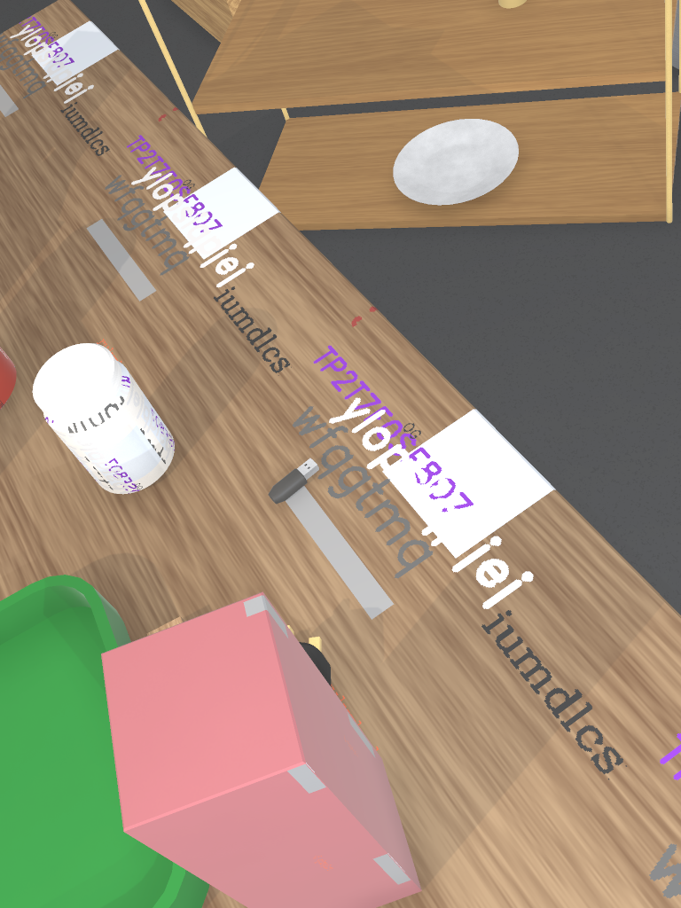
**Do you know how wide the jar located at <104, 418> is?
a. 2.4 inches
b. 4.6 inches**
a. 2.4 inches

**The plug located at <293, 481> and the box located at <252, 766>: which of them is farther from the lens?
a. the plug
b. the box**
a. the plug

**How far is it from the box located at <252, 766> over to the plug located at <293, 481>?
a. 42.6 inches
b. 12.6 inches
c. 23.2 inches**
b. 12.6 inches

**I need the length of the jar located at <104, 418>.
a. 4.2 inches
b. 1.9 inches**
a. 4.2 inches

